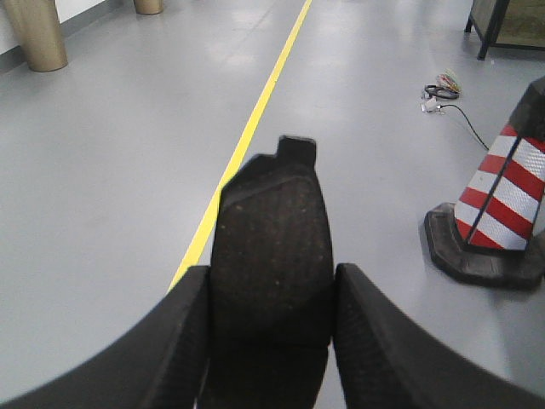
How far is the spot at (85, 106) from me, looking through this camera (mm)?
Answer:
The depth is 2328 mm.
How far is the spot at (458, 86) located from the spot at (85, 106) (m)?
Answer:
They're about 2.171 m apart.
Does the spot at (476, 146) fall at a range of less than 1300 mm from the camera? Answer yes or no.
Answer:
No
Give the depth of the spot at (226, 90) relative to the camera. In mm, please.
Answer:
Around 2504 mm.
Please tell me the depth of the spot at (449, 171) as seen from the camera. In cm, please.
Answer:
Depth: 190.2 cm.
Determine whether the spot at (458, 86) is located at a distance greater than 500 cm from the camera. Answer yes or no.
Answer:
No
